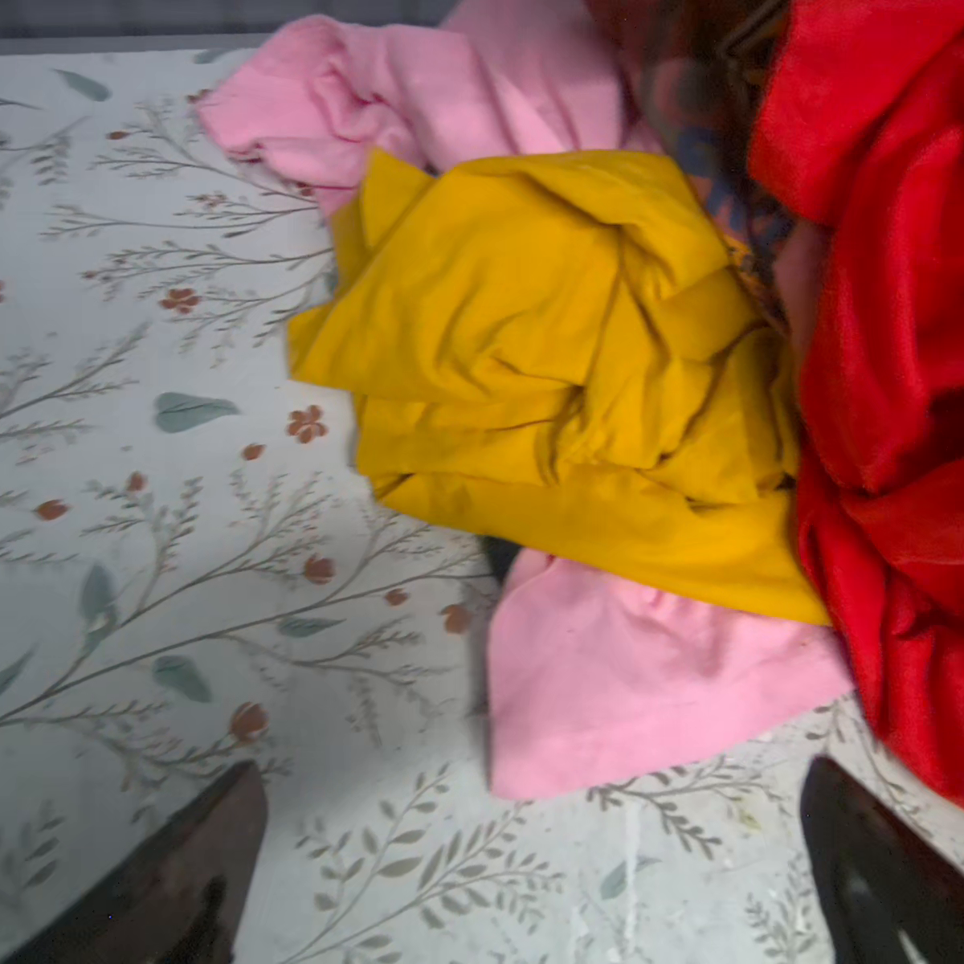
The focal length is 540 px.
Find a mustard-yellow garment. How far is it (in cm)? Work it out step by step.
Location: (544, 339)
Edge pixels: (537, 548), (650, 155)
Apparent span = √((650 - 537)² + (548 - 155)²) = 409 px
True span ≈ 15.2 cm
Depth = focal length · true span / apparent span = 540 · 15.2 / 409 = 20.1 cm
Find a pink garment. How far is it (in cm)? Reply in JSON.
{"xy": [501, 85], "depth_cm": 21.6}
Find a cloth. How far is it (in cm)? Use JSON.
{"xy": [635, 677], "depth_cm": 20.6}
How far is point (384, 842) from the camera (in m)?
0.180
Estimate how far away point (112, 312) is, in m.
0.233
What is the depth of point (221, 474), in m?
0.216
